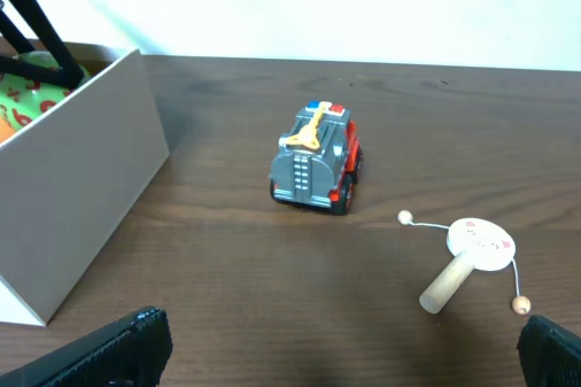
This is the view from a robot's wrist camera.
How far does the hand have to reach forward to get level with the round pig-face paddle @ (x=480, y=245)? Roughly 6.5in ahead of the tips.
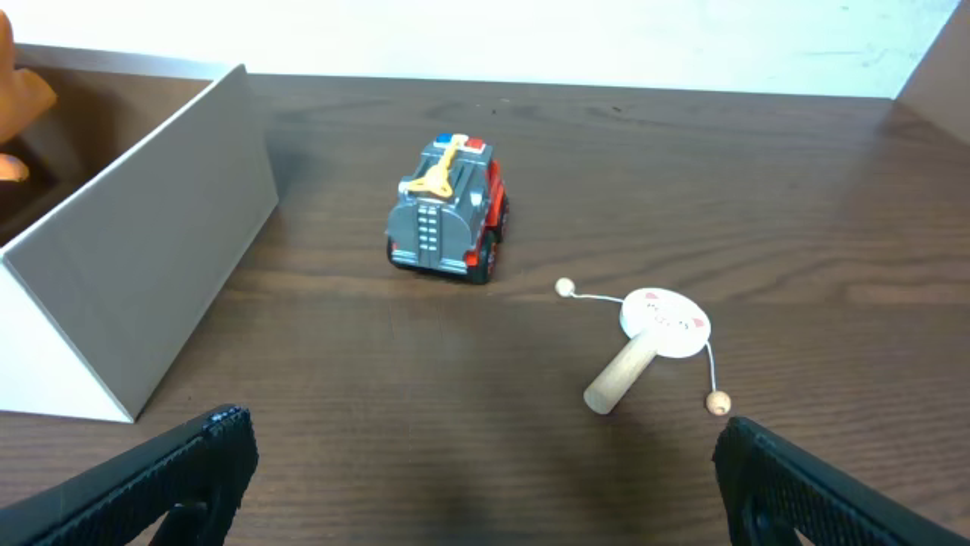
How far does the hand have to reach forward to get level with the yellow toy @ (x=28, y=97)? Roughly 8.2in ahead of the tips.
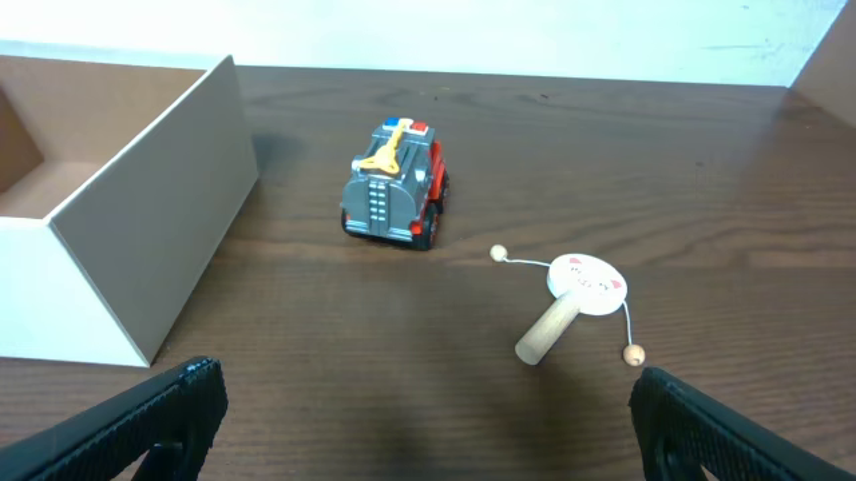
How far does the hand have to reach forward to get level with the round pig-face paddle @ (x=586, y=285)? Roughly 6.5in ahead of the tips.
